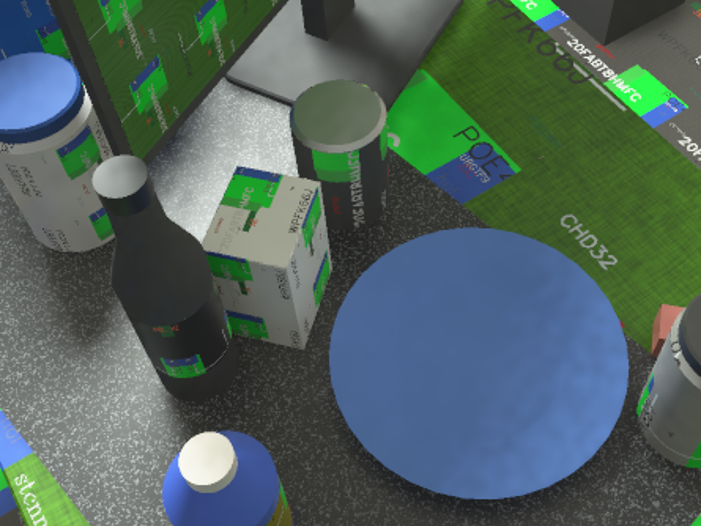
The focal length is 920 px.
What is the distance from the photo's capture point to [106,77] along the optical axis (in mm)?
583

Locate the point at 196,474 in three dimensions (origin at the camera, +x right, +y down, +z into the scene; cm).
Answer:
(-8.3, 11.4, 51.7)

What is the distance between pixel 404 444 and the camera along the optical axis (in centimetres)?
65.1

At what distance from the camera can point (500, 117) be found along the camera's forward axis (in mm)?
827

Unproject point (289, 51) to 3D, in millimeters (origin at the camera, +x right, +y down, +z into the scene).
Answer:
(-58, -202, 870)

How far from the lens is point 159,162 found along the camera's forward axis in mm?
818

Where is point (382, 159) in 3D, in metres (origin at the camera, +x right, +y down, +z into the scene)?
(0.025, -0.080, 0.713)

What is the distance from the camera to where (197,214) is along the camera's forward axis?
0.79m

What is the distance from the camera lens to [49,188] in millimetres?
693

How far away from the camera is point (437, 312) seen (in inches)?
28.20

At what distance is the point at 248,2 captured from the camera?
69.7 centimetres

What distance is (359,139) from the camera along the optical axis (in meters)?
0.68
